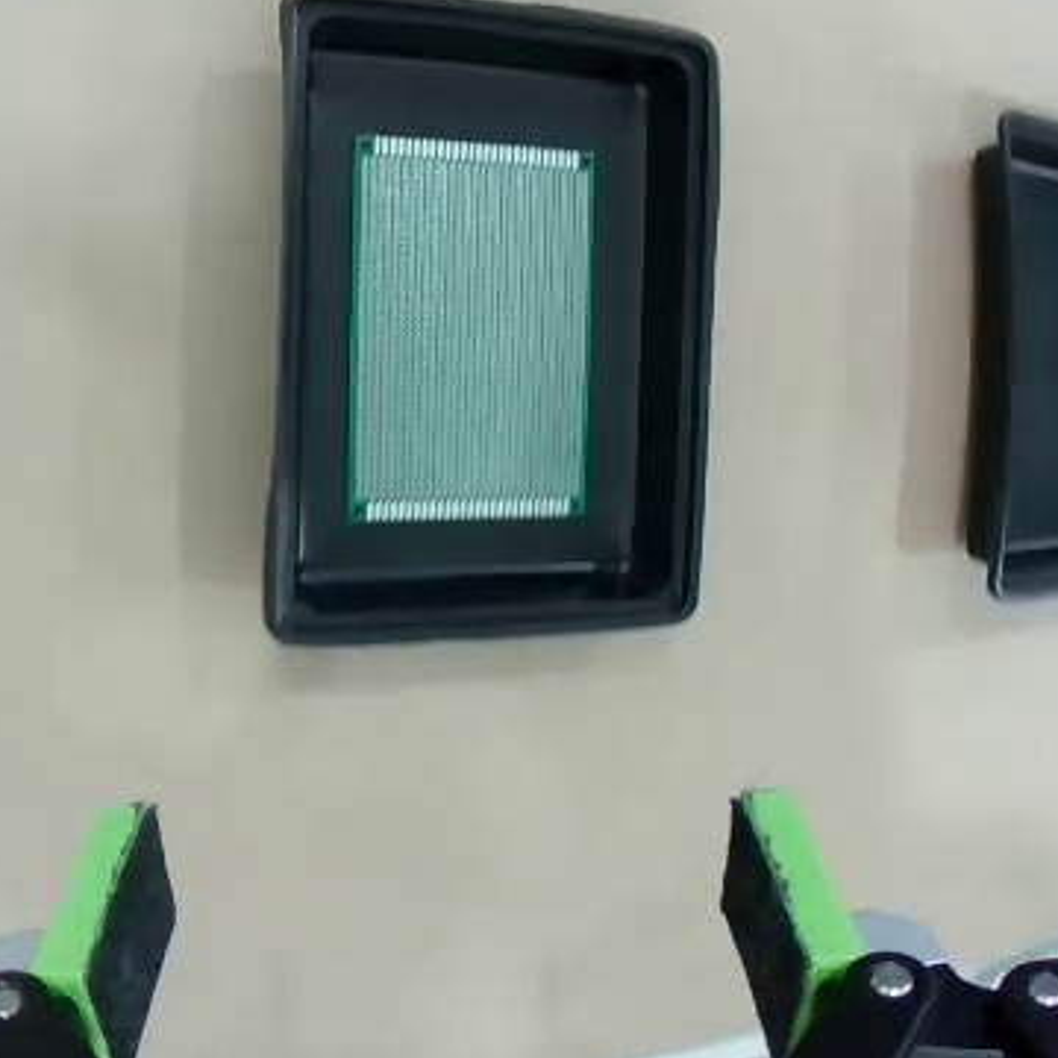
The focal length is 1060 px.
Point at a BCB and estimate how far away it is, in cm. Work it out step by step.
Position in the image: (474, 327)
Opposite edges: (467, 520), (474, 141)
Size in pixels = sqrt((474 - 467)^2 + (520 - 141)^2) = 379 px
Real size: about 12.2 cm
Distance from the camera = focal length * real size / size in pixels = 1060 * 12.2 / 379 = 34.1 cm
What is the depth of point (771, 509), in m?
0.376
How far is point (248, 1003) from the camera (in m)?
0.348
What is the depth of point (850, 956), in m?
0.101
